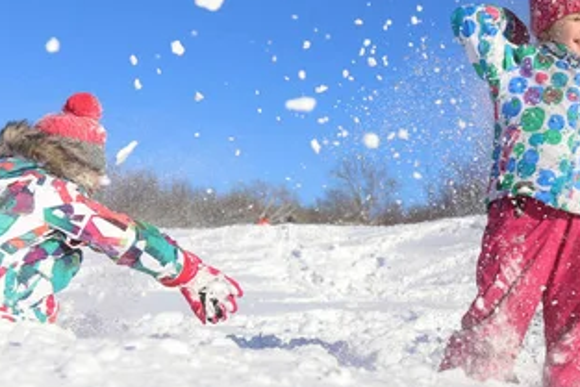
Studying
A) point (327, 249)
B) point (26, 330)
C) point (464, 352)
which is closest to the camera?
point (26, 330)

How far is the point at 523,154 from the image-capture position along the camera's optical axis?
3015mm

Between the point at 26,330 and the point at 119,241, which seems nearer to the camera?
the point at 26,330

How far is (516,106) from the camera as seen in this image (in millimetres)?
3073

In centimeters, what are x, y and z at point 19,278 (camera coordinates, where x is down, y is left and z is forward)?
(32, 102, 311)

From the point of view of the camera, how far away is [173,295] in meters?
7.15

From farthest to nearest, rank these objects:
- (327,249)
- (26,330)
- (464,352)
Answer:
(327,249)
(464,352)
(26,330)

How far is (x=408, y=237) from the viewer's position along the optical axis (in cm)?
1261

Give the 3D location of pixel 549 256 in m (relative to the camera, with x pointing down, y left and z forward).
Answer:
(0.23, -0.94, 3.00)

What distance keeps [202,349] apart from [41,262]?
1.21 meters

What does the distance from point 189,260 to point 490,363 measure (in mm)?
1133

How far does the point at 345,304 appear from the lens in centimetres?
697

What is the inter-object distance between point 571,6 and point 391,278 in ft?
23.7

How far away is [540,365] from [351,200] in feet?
123

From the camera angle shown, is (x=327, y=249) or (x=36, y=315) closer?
(x=36, y=315)

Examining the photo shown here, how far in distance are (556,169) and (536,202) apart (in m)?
0.15

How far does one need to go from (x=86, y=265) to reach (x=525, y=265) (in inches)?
354

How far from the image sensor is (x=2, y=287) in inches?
120

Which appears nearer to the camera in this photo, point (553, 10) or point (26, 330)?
point (26, 330)

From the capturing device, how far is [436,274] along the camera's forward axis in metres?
10.1

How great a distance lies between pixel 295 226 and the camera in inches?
592

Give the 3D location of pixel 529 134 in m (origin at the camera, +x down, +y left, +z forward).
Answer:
(-0.22, -0.88, 3.02)

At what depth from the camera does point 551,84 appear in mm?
3068
